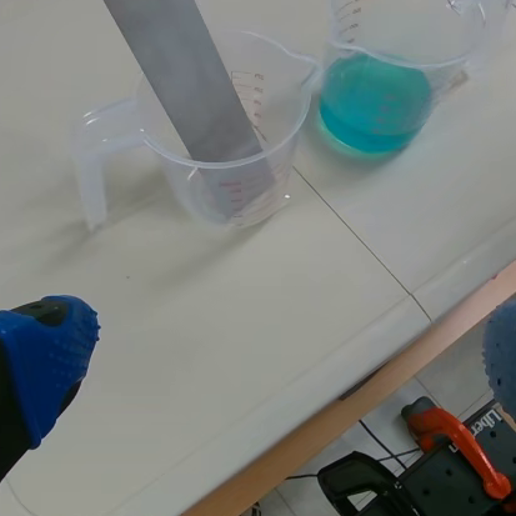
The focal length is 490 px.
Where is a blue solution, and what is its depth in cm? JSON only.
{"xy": [375, 103], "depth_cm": 31.1}
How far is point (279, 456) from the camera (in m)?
0.479
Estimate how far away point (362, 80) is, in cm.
30.1
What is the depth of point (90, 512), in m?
0.258
